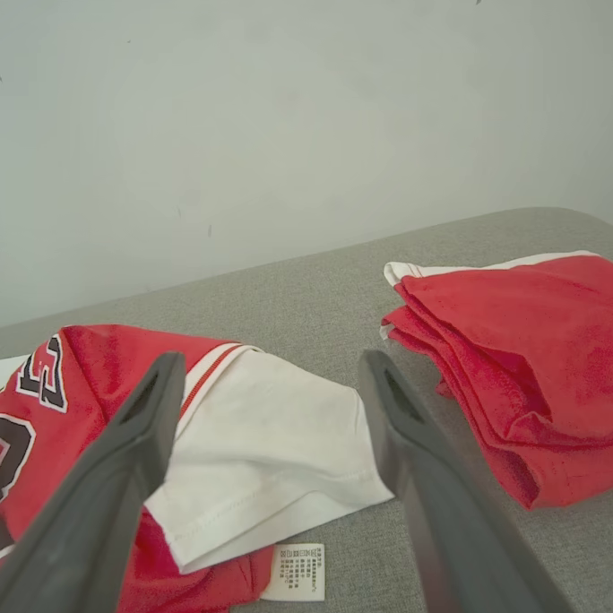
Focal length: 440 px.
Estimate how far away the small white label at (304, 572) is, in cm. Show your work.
Real size ≈ 2.5 cm
Endpoints: (271, 572), (324, 572)
Size in the image = 324 - 271 = 53 px
Depth = focal length * real size / size in the image = 440 * 2.5 / 53 = 20.8 cm
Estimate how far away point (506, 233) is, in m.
0.431
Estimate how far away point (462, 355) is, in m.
0.208
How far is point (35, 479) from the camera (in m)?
0.201
